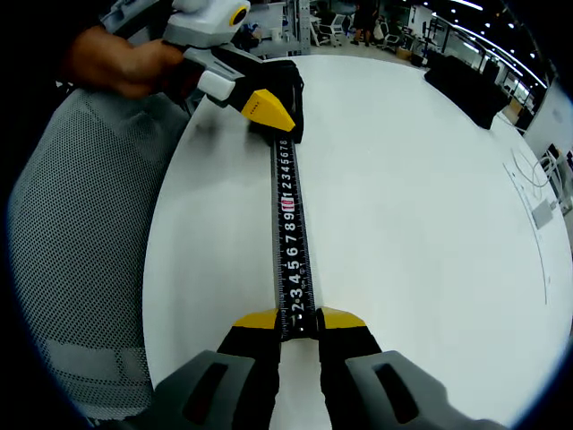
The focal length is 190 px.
Q1. Teleop here, how wide is the tape measure so I can set the jaws?
A1. About 2.3 centimetres.

Q2. How far does the camera sit from the tape measure?
A2. That's 12.2 centimetres.

